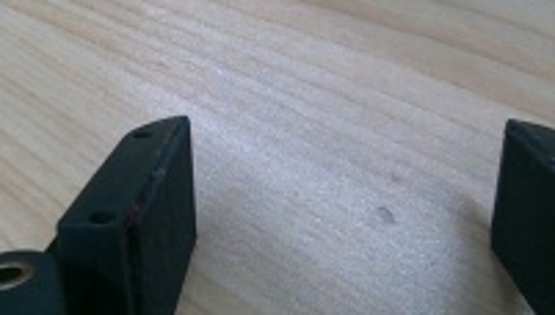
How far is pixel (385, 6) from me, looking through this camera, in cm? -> 13.3 cm
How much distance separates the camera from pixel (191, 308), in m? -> 0.103 m
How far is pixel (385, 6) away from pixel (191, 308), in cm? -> 7.7 cm
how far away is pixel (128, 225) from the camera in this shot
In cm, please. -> 6.7 cm
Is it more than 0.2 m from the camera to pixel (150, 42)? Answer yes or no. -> No
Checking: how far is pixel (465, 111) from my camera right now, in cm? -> 11.9 cm
